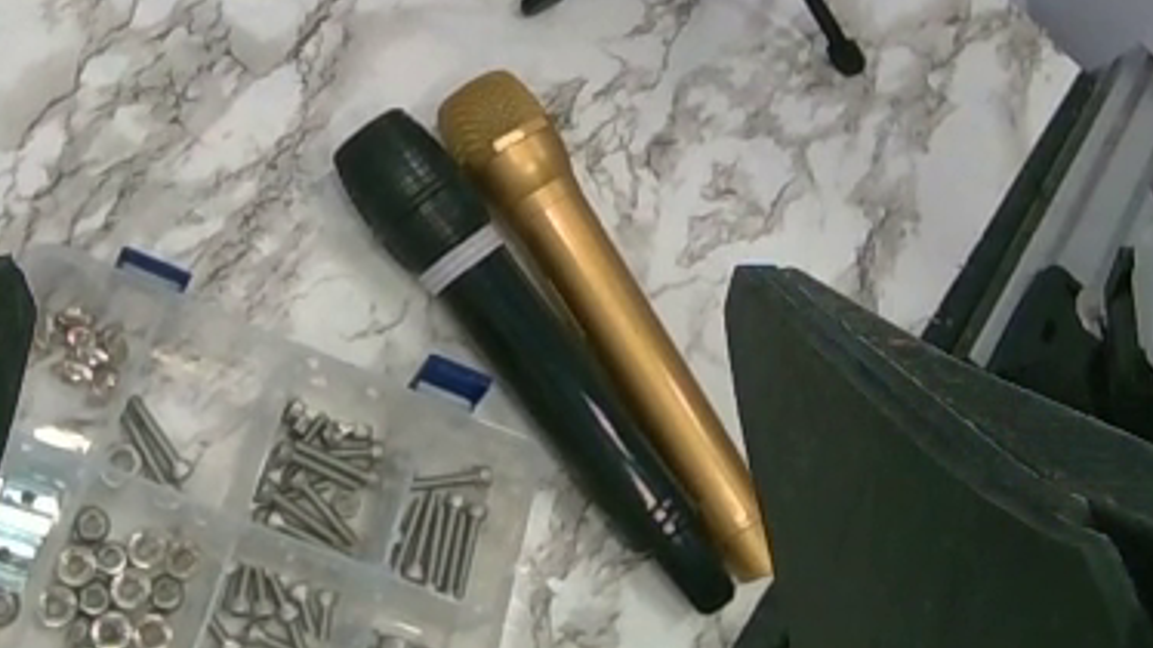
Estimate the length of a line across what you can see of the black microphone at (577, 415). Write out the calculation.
True span ≈ 23.5 cm
Endpoints: (362, 128), (721, 606)
Apparent span = √((721 − 362)² + (606 − 128)²) = 598 px
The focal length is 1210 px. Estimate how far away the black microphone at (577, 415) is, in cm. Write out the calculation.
Distance = focal length × true span ÷ apparent span = 1210 × 23.5 ÷ 598 = 47.6 cm
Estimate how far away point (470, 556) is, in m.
0.442
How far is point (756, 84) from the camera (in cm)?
62.9
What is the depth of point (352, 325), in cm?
48.4
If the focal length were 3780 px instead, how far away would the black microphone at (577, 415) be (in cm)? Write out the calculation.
Distance = focal length × true span ÷ apparent span = 3780 × 23.5 ÷ 598 = 148.5 cm
